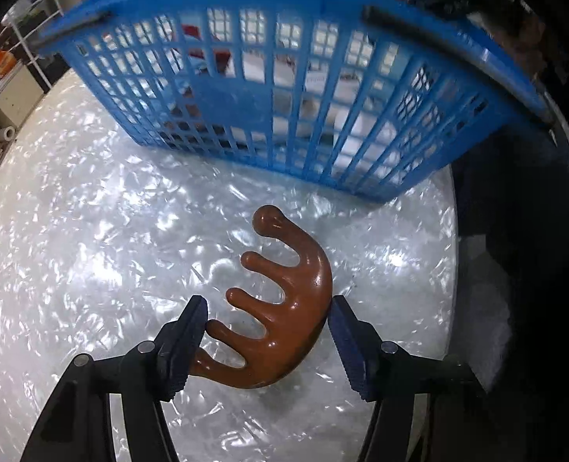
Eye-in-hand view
(1) Estimate the camera's range to the brown wooden massager near (296, 303). Report lengths in centimeters. Just the number.
Solution: 10.2
(2) Say the depth of the pearly white table near (81, 214). Report lengths in centimeters. Just the number.
Solution: 14.3
(3) From where the camera is, is pixel (356, 248) the more distant one compared to pixel (275, 390)? (yes/no)
Solution: Yes.
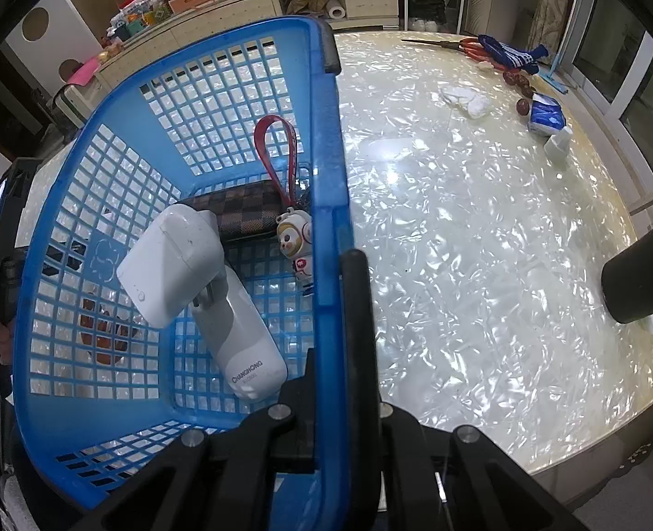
(4) Estimate the camera's range to pixel (271, 379). Report lengths in centimeters. Just the number.
Solution: 16.3
(5) Say the depth of the blue basket near (327, 163). Report lengths in centimeters. Just the number.
Solution: 7.5
(6) From where the camera is, is pixel (129, 305) the more distant one compared to pixel (339, 381)? (yes/no)
Solution: Yes.
